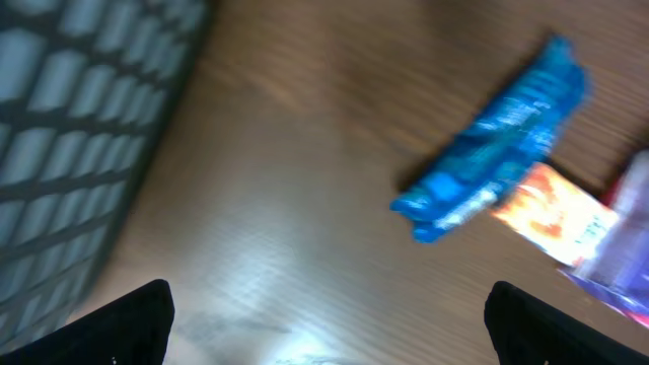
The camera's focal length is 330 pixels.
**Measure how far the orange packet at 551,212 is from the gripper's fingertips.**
23.6 cm

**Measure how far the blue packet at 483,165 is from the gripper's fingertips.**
20.7 cm

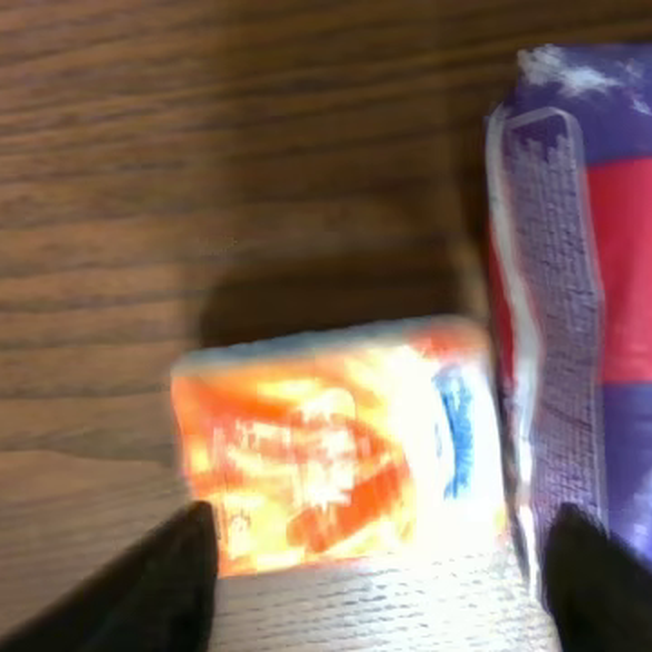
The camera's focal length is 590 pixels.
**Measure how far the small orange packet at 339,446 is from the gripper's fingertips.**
3.5 cm

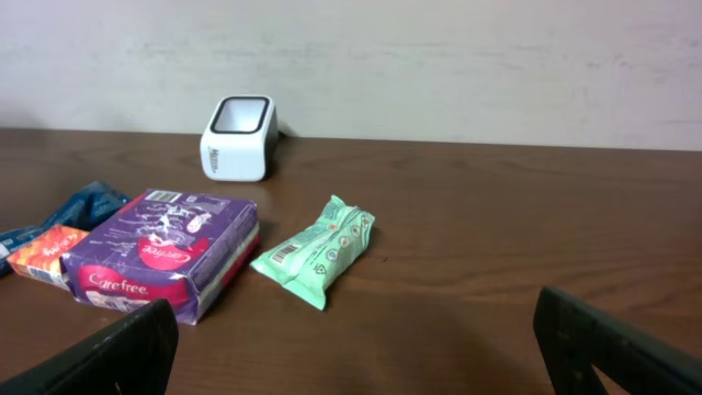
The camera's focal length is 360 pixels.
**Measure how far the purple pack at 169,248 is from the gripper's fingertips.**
23.5 cm

